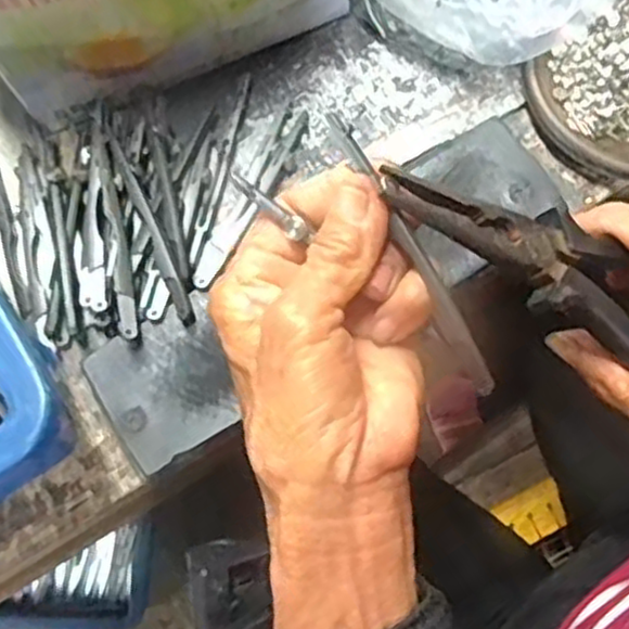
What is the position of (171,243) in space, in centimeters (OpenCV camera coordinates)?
(-6.0, -3.0, 33.9)

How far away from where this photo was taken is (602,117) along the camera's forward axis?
0.348m

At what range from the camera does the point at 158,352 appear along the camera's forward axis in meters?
0.333

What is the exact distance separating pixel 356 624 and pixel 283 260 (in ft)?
0.384

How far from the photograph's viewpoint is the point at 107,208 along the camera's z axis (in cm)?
34.5

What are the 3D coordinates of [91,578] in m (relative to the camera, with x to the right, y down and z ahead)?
(-0.249, 0.299, 0.892)

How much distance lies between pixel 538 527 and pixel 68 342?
1.023 ft

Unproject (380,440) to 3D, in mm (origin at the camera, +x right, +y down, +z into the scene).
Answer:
(20, 38, 232)

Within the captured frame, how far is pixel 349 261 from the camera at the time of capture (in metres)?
0.240

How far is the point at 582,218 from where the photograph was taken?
0.943ft

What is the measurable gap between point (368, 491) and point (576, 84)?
0.741 ft

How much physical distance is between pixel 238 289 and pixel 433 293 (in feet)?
0.207

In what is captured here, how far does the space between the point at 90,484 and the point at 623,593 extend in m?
0.237

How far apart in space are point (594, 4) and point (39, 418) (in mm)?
299

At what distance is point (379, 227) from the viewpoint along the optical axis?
243mm

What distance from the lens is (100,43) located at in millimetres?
340

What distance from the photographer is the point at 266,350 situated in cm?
22.9

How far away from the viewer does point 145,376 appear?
33.0 cm
